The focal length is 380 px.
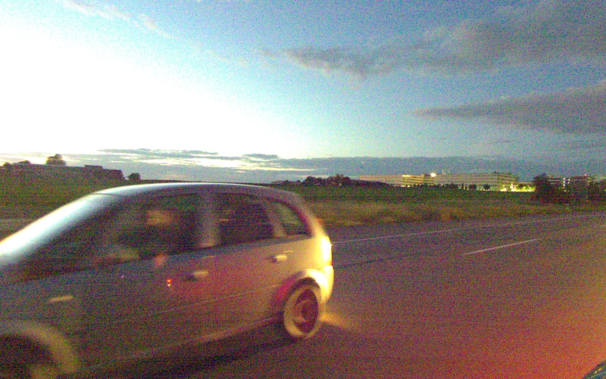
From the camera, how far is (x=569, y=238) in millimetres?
14740

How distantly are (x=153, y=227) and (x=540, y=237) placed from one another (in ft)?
52.2

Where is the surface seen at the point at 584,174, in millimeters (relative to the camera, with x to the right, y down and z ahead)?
(43021, -2130, 60399)

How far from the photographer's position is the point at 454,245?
12.1m

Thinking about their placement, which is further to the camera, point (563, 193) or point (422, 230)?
point (563, 193)

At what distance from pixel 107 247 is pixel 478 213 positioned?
31.8 m

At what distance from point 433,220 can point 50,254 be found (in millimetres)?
23362

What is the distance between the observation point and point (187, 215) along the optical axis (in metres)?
3.25

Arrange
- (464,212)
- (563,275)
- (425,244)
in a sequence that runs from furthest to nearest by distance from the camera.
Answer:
(464,212)
(425,244)
(563,275)

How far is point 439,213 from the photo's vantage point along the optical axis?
87.3 ft

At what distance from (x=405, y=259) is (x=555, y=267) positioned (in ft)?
10.4

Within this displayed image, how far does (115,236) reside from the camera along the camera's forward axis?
3.16 m

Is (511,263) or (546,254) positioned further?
(546,254)

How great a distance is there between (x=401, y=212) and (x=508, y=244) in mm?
11041

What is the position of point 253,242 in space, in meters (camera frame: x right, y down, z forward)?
(-0.63, 0.65, 4.71)

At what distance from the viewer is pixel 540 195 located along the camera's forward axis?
55572mm

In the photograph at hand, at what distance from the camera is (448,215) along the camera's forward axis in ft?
88.6

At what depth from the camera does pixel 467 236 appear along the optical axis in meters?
15.1

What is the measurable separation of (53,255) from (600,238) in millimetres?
17895

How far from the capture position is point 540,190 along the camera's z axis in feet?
185

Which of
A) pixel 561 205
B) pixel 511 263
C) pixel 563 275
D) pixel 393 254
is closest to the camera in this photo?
pixel 563 275

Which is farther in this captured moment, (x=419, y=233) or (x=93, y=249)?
(x=419, y=233)

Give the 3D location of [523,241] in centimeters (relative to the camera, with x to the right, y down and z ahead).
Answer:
(759, 175, 1346)
